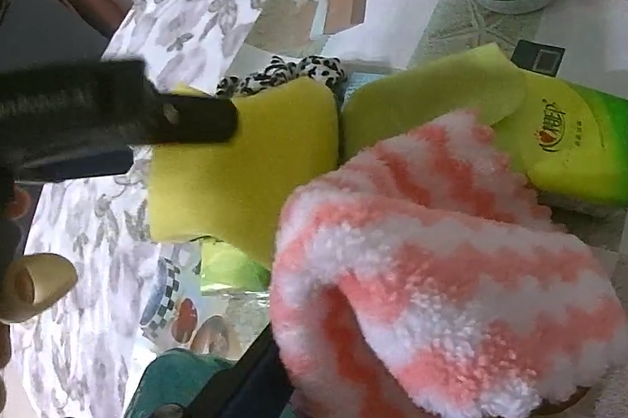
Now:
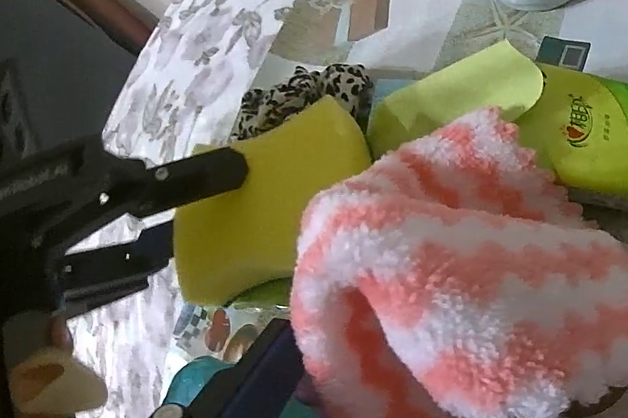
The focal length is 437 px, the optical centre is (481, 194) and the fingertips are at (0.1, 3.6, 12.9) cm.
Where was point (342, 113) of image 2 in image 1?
[316, 104]
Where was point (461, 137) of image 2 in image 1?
[437, 138]
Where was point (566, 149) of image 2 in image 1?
[539, 153]
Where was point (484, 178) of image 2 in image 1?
[459, 180]
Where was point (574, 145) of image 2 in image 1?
[546, 150]
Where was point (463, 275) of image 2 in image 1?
[441, 276]
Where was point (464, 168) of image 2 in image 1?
[439, 168]
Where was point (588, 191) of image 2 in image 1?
[558, 195]
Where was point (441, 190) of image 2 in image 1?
[415, 188]
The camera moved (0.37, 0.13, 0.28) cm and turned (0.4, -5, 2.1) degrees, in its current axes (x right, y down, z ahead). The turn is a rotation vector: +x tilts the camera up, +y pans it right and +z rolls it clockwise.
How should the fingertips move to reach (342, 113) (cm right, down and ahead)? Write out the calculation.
Match in image 1: (316, 104)
Lens distortion: too large to triangulate
Depth by eye ≈ 17.1 cm
Right of the camera ≈ -5.7 cm
Down from the camera ≈ -3.3 cm
Offset = (right, down, depth) - fingertips = (-5.7, -3.3, 17.1) - (0.1, 3.6, 12.9) = (-5.8, -6.9, 4.2) cm
Between the fingers? no
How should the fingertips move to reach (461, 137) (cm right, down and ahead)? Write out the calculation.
Match in image 1: (437, 138)
Lens distortion: small
Corrected for the turn = (437, 138) rotated by (-0.4, 5, -2.1) degrees = (473, 142)
Parallax in x = 473 - 461 = 12 px
Pixels from centre = 473 - 481 = -8 px
Depth = (focal length * move right - pixels from centre * move ahead) / parallax = (437 * 0.37 - (-8) * 0.28) / 12 = (161.69 - (-2.24)) / 12 = 163.93 / 12 = 13.7 cm
Right of the camera = (x - centre x) * depth / focal length = (461 - 481) * 13.7 / 437 = -0.6 cm
Down from the camera = (y - centre y) * depth / focal length = (137 - 194) * 13.7 / 437 = -1.8 cm
Offset = (right, down, depth) - fingertips = (-0.6, -1.8, 13.7) - (0.1, 3.6, 12.9) = (-0.7, -5.4, 0.8) cm
Between the fingers? no
